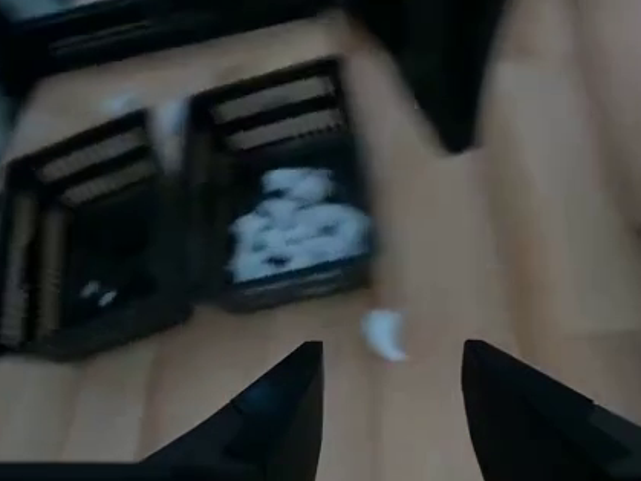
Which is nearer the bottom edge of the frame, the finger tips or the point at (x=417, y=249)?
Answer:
the finger tips
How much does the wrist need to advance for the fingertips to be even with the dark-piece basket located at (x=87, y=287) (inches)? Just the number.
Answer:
8.3
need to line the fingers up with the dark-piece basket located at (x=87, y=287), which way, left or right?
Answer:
left
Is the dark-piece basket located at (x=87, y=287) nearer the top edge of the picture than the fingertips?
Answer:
yes
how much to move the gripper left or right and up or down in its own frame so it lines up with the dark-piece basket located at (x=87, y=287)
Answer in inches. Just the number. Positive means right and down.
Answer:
(-7.1, 2.7)
